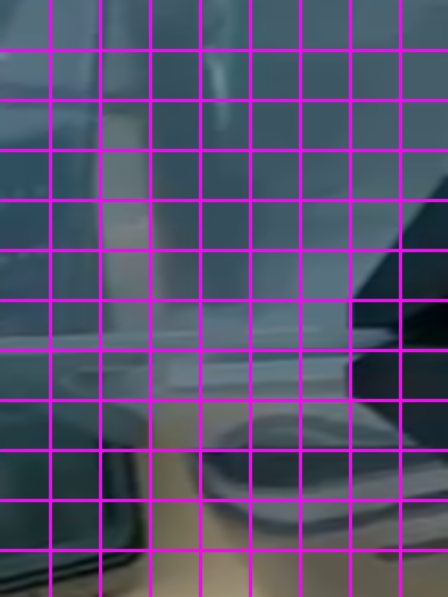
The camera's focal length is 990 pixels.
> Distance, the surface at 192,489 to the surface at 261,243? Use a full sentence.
The straight-line distance between the surface at 192,489 and the surface at 261,243 is 5.0 inches.
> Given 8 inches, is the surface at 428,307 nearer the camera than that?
Yes
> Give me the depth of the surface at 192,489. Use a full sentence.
The camera sees the surface at 192,489 at a depth of 12.4 inches.
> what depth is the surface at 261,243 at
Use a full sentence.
The surface at 261,243 has a depth from the camera of 8.3 inches.
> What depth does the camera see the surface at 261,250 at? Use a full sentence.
The z-distance from the camera to the surface at 261,250 is 8.3 inches.
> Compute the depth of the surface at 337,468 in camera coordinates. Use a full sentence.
The depth of the surface at 337,468 is 7.5 inches.
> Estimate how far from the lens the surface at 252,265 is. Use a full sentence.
In this image, the depth of the surface at 252,265 is roughly 8.3 inches.
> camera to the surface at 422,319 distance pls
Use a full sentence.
From the viewpoint of this photo, the surface at 422,319 is 3.4 inches away.
